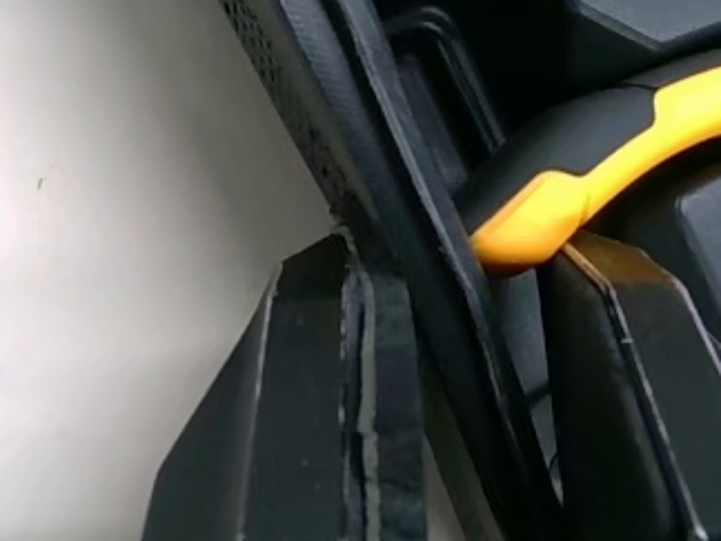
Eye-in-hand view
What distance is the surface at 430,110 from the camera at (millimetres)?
105 mm
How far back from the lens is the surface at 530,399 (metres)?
0.094 m
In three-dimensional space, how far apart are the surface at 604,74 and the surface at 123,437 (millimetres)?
67 mm
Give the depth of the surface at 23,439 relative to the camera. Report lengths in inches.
3.8 in
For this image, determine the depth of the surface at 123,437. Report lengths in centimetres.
9.8 cm
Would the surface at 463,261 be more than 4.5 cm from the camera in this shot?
Yes
